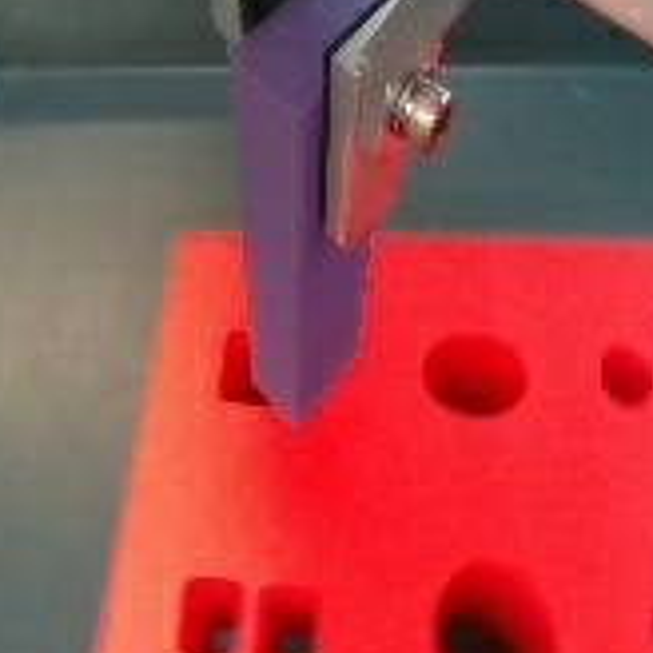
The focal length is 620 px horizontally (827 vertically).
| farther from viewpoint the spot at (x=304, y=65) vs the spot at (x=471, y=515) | spot at (x=471, y=515) |
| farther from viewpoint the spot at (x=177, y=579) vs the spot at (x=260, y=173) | spot at (x=177, y=579) |
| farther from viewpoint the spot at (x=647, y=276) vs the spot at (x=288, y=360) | spot at (x=647, y=276) |
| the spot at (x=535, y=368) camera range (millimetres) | 230 |
